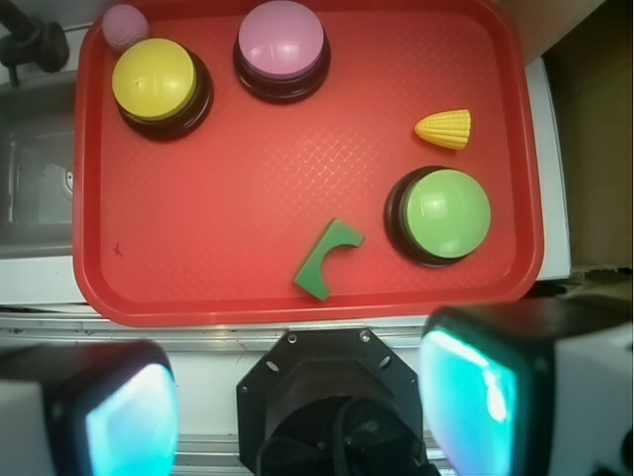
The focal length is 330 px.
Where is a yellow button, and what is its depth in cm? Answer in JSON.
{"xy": [153, 79], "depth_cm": 26.7}
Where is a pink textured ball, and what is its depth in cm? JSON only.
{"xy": [125, 24], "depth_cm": 27.9}
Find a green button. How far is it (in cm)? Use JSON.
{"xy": [447, 212], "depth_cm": 26.4}
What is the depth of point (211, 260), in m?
0.296
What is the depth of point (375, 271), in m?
0.296
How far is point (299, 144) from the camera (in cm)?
30.5
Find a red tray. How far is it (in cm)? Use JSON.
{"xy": [229, 197], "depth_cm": 30.0}
